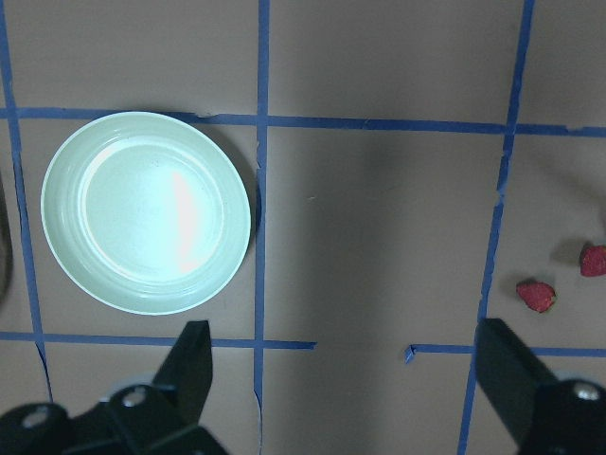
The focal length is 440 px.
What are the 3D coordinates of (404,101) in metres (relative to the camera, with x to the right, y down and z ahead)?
(0.088, -0.115, 0.413)

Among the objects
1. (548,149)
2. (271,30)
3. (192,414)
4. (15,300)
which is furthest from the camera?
(15,300)

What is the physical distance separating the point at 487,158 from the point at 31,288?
479 mm

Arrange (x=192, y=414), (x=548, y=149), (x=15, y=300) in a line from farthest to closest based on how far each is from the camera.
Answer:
(x=15, y=300) → (x=548, y=149) → (x=192, y=414)

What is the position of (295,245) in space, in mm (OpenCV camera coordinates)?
(-15, 21, 449)

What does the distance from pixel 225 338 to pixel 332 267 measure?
5.49 inches

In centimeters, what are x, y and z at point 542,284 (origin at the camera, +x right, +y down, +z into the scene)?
(23.4, 6.0, 44.8)

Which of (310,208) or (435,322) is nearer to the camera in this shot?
(310,208)

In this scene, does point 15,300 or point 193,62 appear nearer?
point 193,62

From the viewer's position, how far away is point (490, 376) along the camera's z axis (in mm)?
135

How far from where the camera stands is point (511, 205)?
1.448 feet

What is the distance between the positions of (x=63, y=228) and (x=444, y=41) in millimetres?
396

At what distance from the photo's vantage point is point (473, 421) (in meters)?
0.51

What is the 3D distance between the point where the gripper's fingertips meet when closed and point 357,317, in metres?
0.32

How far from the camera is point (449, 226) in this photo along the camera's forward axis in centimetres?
44.5

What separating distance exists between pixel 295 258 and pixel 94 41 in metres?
0.27

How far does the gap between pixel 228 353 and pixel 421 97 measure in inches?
12.92

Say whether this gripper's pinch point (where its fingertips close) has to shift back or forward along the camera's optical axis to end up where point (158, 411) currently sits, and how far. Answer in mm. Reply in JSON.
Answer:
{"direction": "back", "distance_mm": 62}

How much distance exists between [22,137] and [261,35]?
0.25 m

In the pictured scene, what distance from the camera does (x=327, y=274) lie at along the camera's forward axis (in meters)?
0.46

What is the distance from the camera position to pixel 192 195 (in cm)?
43.0

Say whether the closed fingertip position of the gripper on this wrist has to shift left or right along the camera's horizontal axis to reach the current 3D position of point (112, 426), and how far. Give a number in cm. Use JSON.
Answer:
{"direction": "left", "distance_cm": 5.4}

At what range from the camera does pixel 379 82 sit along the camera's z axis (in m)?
0.41

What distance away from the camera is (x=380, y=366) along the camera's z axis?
0.49 meters

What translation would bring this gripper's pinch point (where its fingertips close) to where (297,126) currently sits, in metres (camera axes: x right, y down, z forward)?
(-0.024, -0.132, 0.259)

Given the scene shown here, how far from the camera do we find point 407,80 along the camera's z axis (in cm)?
40.8

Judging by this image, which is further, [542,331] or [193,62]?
[542,331]
